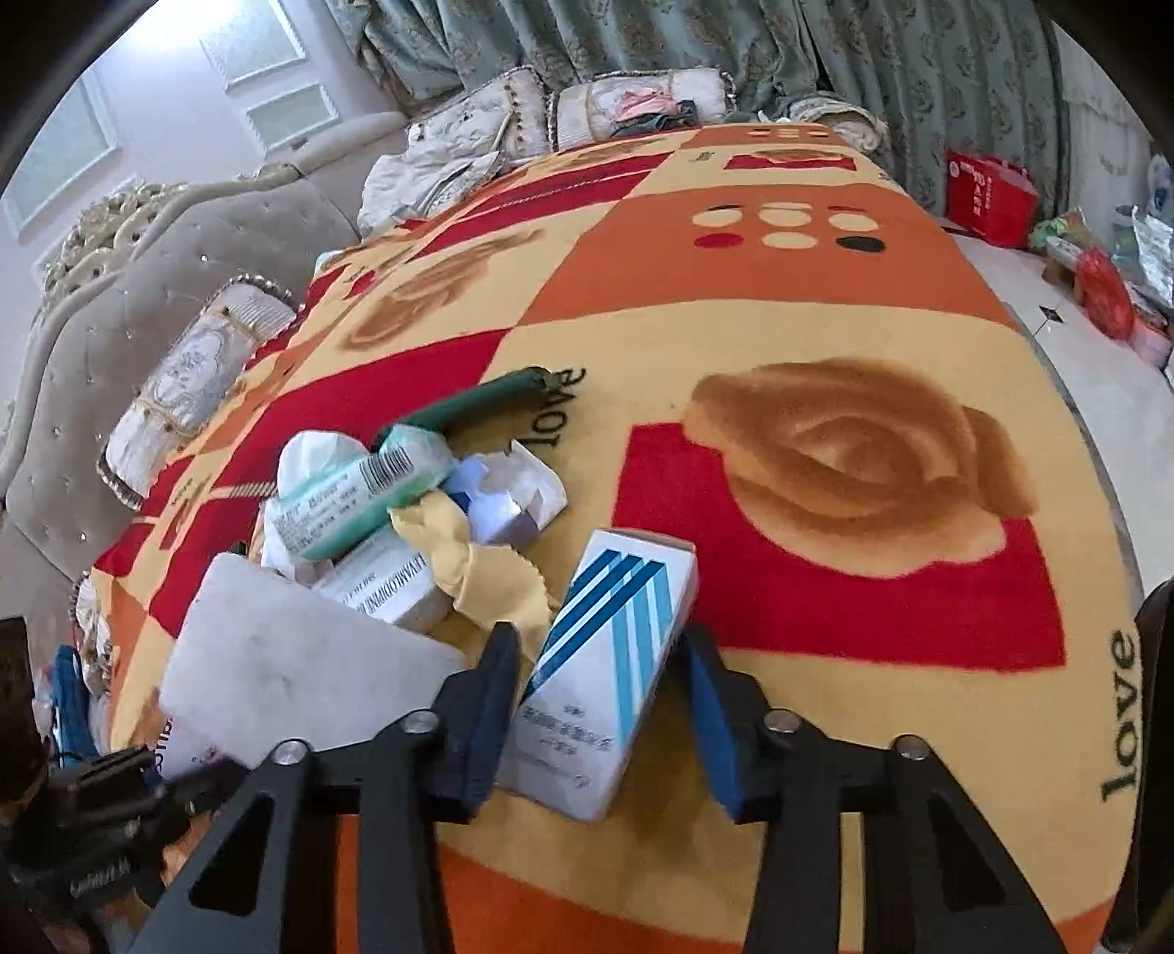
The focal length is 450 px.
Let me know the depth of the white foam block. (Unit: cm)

10.2

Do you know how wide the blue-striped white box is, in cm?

2.8

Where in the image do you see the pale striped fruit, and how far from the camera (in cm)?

No pale striped fruit visible

